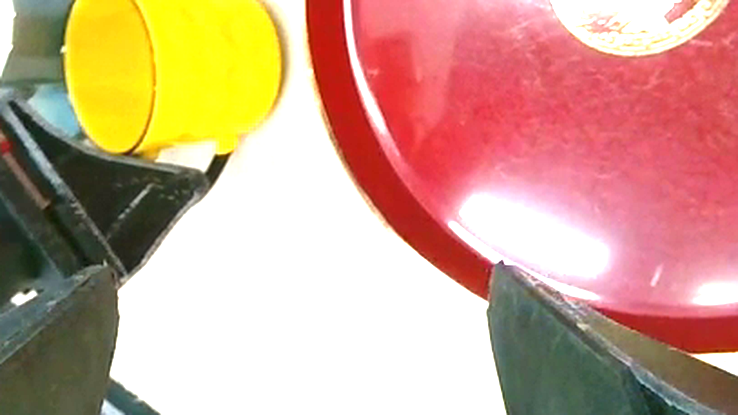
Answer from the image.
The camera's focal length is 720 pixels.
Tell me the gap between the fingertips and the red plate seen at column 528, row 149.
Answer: 0.194 m
